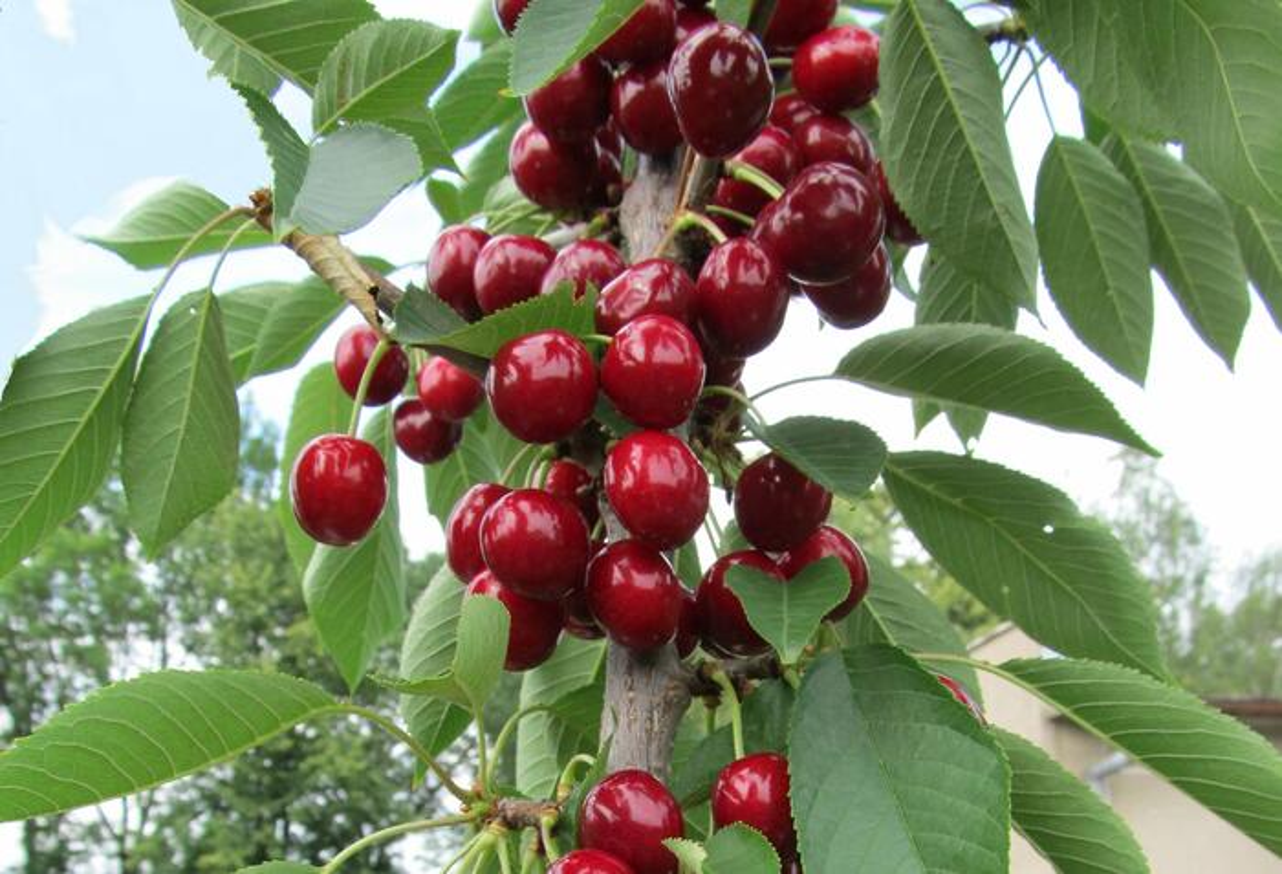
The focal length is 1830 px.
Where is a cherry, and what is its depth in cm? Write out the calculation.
Position in the image: (720, 88)
Edge pixels: (720, 22), (720, 156)
Apparent size = 156 - 22 = 134 px
Actual size ≈ 2.6 cm
Distance from the camera = focal length × actual size / apparent size = 1830 × 2.6 / 134 = 35.5 cm
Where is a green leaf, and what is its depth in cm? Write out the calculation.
Position in the image: (988, 376)
Edge pixels: (856, 347), (1152, 449)
Apparent size = √((1152 - 856)² + (449 - 347)²) = 313 px
Actual size ≈ 6.9 cm
Distance from the camera = focal length × actual size / apparent size = 1830 × 6.9 / 313 = 40.3 cm
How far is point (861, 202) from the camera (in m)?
0.366
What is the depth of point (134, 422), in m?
0.412
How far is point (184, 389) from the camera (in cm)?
41.2
